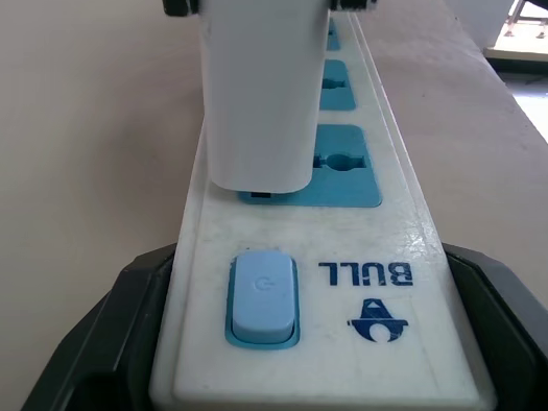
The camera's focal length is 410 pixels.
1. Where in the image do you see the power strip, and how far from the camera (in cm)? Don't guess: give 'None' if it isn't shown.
(346, 316), 7cm
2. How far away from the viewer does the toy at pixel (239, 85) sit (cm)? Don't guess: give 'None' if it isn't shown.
None
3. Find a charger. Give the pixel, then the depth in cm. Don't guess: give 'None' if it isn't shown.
(262, 88), 8cm
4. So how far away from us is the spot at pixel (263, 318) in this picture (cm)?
7cm
